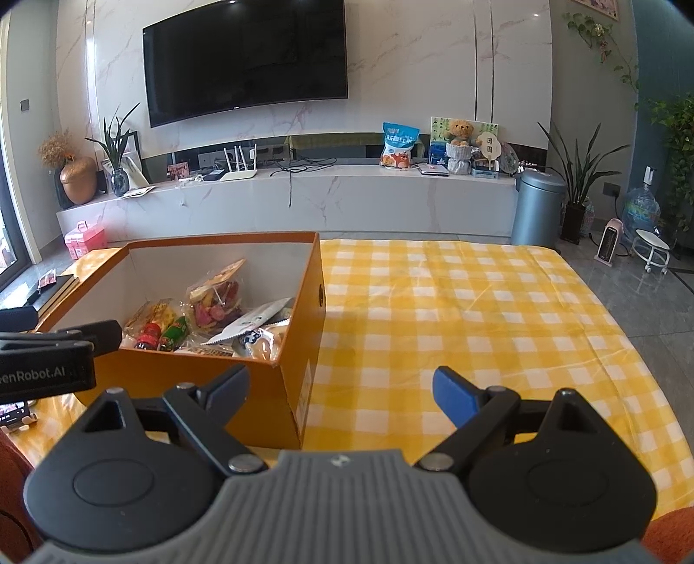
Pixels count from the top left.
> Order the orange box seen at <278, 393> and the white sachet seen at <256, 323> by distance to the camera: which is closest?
the orange box
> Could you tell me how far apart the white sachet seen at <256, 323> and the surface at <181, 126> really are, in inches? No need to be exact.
74 inches
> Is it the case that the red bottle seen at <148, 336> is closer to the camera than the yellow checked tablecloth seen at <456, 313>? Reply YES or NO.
YES
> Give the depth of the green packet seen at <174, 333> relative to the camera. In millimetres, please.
349 millimetres
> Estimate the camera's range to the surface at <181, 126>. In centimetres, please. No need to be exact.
161 centimetres
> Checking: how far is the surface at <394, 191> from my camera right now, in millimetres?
1525 millimetres
